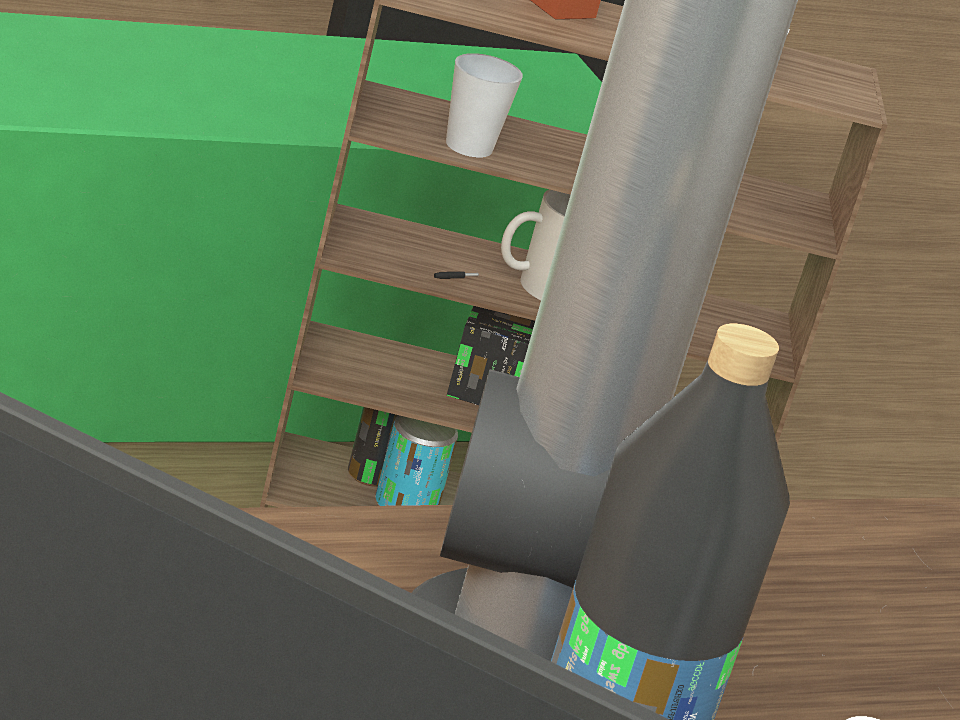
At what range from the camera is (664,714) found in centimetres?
119.1

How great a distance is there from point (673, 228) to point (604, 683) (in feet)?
0.749

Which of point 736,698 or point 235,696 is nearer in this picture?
point 235,696

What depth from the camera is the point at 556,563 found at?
1290mm

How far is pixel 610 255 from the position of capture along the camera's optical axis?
4.010 ft

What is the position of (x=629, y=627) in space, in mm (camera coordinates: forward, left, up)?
(1171, -72, -129)

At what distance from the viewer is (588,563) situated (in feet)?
3.902

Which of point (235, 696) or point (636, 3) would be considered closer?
point (235, 696)

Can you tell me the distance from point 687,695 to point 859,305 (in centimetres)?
278.2

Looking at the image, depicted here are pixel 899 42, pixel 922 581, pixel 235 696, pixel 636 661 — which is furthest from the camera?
pixel 899 42

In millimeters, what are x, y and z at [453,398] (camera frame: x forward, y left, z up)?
(2712, 30, -43)

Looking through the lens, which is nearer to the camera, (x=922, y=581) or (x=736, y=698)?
(x=736, y=698)

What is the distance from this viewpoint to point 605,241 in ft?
4.007

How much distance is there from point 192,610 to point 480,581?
554 mm

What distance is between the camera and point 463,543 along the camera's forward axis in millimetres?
1292

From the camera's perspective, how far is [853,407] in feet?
11.813

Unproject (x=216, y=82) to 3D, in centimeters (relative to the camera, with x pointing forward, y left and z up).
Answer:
(300.1, 32.6, 34.4)

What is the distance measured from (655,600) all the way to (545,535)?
0.429 feet

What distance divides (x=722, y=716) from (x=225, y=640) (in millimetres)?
676

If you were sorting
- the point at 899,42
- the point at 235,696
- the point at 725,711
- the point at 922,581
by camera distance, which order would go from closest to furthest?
the point at 235,696 < the point at 725,711 < the point at 922,581 < the point at 899,42

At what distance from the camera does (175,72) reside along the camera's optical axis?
9.835 ft

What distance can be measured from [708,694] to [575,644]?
7.0cm

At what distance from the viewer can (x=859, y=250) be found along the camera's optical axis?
410.0cm
